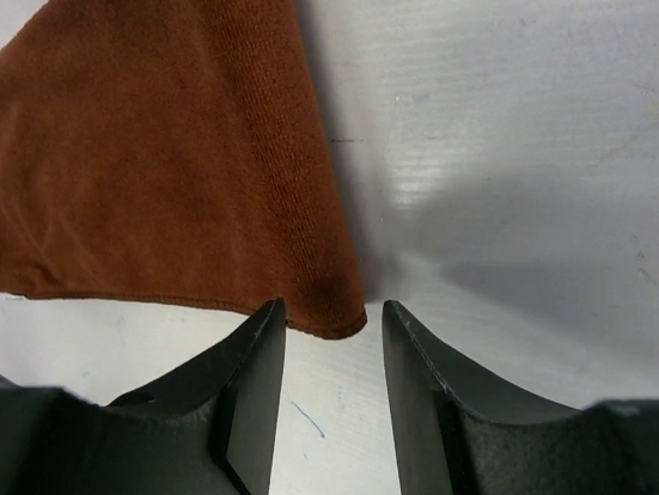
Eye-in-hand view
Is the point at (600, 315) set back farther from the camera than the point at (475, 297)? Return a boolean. False
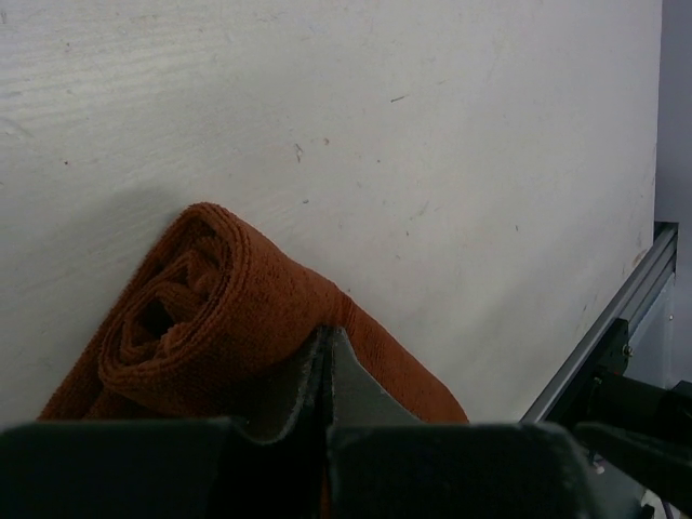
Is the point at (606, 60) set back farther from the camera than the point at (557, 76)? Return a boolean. True
